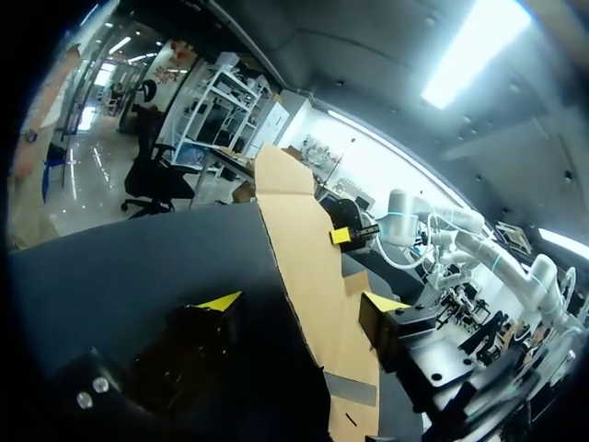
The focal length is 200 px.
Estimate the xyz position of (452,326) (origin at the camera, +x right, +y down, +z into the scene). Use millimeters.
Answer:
(3193, 2114, 2824)

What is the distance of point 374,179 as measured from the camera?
14.735ft

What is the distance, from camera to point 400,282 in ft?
3.947

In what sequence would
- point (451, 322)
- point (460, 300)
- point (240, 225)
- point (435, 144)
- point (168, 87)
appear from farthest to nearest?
point (435, 144), point (451, 322), point (168, 87), point (460, 300), point (240, 225)

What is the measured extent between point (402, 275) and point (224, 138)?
3289 millimetres

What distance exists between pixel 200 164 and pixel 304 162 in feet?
9.175

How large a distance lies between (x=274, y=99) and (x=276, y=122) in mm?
602

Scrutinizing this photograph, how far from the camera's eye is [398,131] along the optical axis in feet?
12.292

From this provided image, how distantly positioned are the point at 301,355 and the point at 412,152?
15.654 ft

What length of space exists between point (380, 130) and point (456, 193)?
8.278ft

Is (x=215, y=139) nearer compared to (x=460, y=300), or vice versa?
(x=460, y=300)

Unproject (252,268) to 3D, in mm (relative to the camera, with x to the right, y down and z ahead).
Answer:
(-109, 88, 402)

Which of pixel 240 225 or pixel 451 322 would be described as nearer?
pixel 240 225

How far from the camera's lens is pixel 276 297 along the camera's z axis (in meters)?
0.360

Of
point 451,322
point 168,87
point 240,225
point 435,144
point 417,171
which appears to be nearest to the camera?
point 240,225

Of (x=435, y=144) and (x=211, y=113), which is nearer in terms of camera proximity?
(x=211, y=113)

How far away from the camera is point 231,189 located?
3.237m

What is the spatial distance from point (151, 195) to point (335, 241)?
1.353 meters

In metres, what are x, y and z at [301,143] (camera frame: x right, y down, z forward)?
(-0.046, -2.218, 4.760)

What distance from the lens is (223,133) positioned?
9.325ft

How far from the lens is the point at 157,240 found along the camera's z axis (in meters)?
0.295

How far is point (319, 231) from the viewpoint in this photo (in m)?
0.267

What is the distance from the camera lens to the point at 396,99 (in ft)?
9.866
